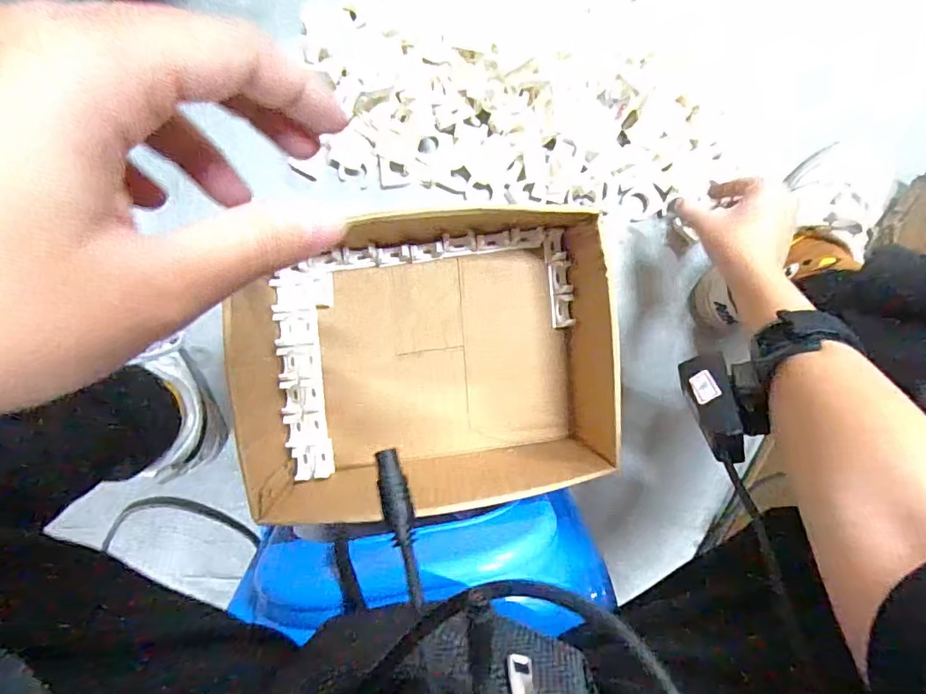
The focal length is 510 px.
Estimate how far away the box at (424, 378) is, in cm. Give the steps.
Edge pixels: (225, 366), (619, 366)
True size ≈ 35.9 cm
Size in the image = 619 − 225 = 394 px
Depth = focal length × true size / size in the image = 510 × 35.9 / 394 = 46.5 cm
